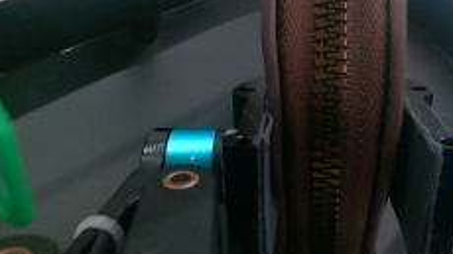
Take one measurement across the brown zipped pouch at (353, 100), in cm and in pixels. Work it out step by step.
Actual size ≈ 2.7 cm
Endpoints: (266, 100), (402, 100)
Apparent size = 402 − 266 = 136 px
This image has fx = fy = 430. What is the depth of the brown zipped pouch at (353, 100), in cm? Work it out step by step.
Distance from the camera = focal length × actual size / apparent size = 430 × 2.7 / 136 = 8.5 cm
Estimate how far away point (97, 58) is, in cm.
17.0
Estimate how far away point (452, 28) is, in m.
0.243
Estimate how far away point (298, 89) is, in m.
0.083
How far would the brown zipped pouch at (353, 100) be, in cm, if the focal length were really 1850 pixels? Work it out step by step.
Distance from the camera = focal length × actual size / apparent size = 1850 × 2.7 / 136 = 36.7 cm
